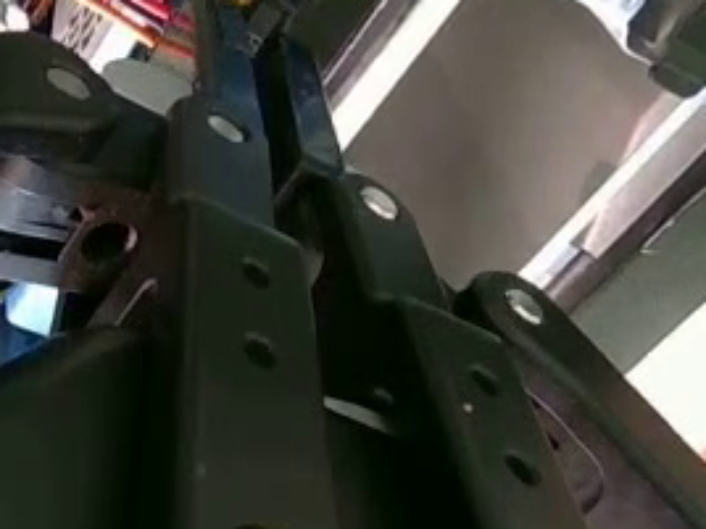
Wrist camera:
The camera sees pixel x=82, y=82 at a depth of 4.3in.
Straight-line distance, pixel x=702, y=93 to pixel x=312, y=453: 4.5in.
In this image, the depth of pixel x=193, y=461 is roughly 2.8in.
Relative to the camera, pixel x=702, y=93 sits at a depth of 6.6in.
Pixel x=193, y=461 and pixel x=82, y=82 sit about 2.1in from each other.
Looking through the camera, pixel x=533, y=451 is about 3.7in away.
Between pixel x=312, y=453 and pixel x=162, y=151, the one more in the foreground is pixel x=312, y=453.
